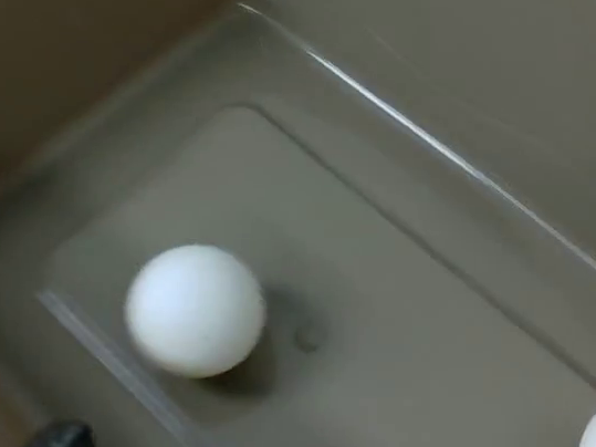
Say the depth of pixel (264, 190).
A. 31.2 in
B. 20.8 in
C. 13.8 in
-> C.
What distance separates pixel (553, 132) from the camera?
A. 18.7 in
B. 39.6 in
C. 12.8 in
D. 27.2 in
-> C.
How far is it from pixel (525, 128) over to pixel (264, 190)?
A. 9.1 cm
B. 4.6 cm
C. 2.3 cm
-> A.
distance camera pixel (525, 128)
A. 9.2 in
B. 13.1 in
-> B.
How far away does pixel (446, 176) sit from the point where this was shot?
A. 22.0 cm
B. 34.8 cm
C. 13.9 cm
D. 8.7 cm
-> B.
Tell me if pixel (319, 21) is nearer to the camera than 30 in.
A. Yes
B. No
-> A.
